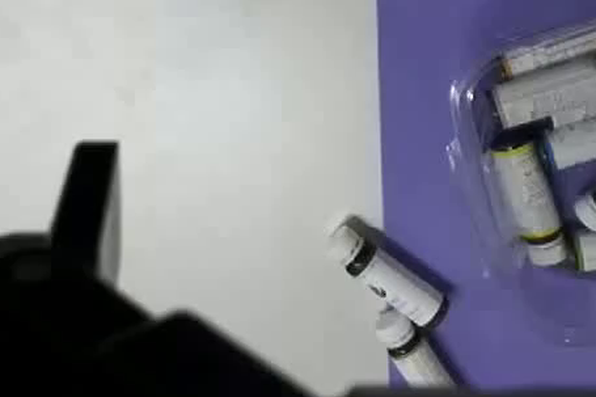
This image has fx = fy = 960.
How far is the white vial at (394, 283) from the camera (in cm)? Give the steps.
Physical size ≈ 8.1 cm
Endpoints: (333, 227), (434, 320)
Apparent size = √((434 - 333)² + (320 - 227)²) = 137 px
Distance from the camera = focal length × physical size / apparent size = 960 × 8.1 / 137 = 56.8 cm
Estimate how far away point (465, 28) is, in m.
0.549
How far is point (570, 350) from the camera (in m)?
0.592
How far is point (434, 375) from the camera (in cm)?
58.7
